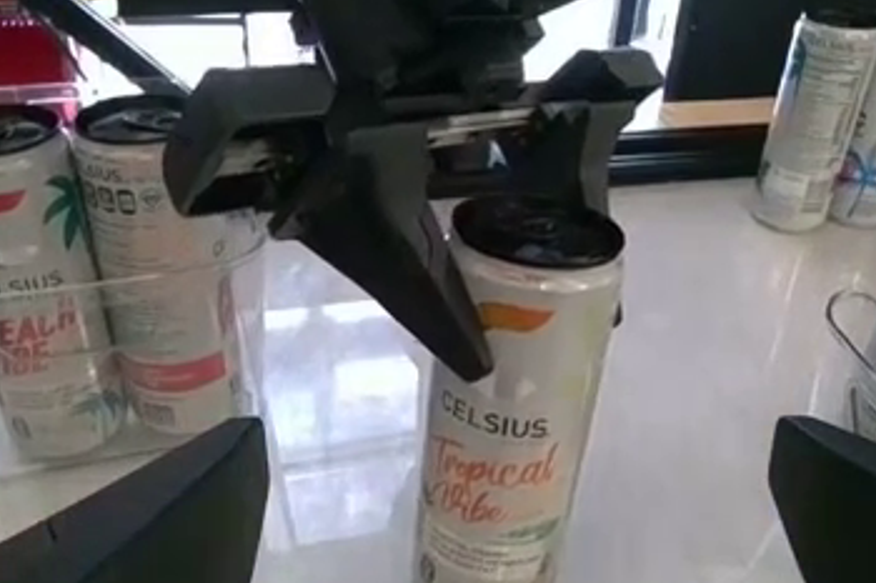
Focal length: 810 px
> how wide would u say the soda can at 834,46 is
Roughly 54 mm
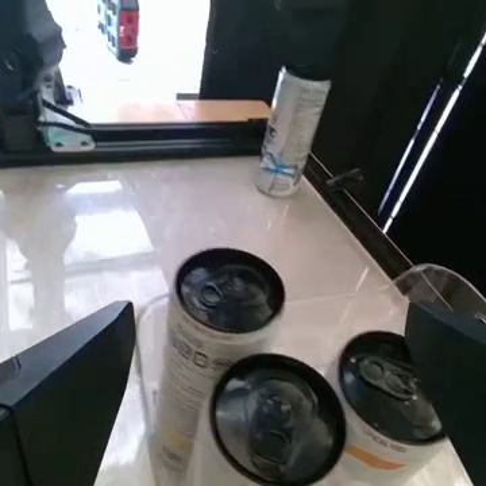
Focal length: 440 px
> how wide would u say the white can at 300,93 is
Roughly 57 mm
